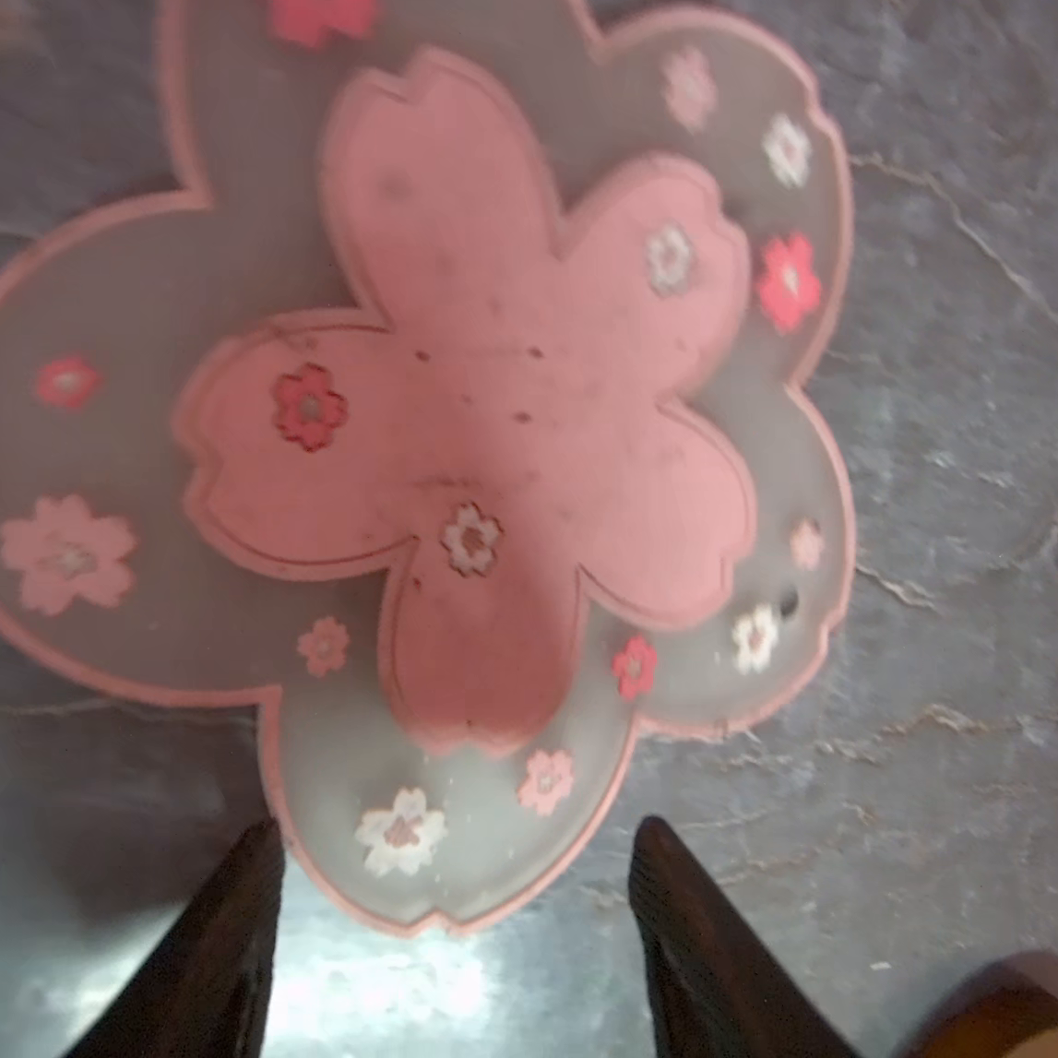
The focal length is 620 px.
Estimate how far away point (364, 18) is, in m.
0.09
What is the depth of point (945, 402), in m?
0.14
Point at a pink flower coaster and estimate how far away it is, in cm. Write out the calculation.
Location: (459, 410)
Edges: (102, 209), (829, 630)
Size in pixels = √((829 - 102)² + (630 - 209)²) = 840 px
True size ≈ 14.7 cm
Depth = focal length × true size / size in pixels = 620 × 14.7 / 840 = 10.8 cm
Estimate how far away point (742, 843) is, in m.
0.13
